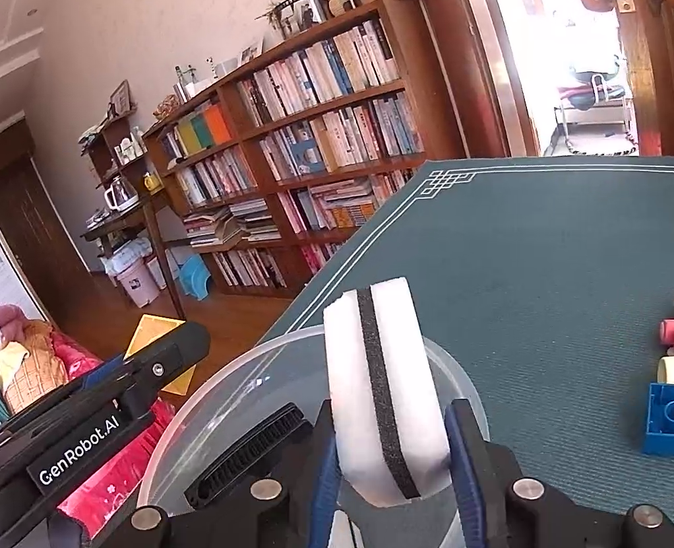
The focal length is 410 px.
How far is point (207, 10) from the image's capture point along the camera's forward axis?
1470mm

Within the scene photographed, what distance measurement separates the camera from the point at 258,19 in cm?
137.1

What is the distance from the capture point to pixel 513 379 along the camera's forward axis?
0.712ft

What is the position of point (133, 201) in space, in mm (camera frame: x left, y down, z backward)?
(1206, -439, -2152)

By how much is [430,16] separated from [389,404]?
1306mm

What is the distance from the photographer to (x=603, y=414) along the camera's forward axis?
16.9 centimetres

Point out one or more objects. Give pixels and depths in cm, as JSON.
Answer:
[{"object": "blue brick", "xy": [673, 418], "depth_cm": 13.3}, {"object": "black comb", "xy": [245, 454], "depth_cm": 23.3}, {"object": "green table mat", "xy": [595, 263], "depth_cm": 26.6}]

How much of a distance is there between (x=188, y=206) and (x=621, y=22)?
2.10 m

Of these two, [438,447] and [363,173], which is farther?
[363,173]

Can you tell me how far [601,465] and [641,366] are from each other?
2.72 inches

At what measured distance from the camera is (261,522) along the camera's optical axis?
0.220 feet

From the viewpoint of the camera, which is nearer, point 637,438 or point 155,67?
point 637,438

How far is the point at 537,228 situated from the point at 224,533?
353 millimetres

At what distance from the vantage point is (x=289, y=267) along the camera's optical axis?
190.8 centimetres

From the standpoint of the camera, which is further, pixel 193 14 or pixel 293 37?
pixel 193 14

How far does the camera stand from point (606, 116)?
2299mm

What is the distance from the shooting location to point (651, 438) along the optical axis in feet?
0.42

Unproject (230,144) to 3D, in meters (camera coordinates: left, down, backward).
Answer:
(0.456, -0.543, -1.609)
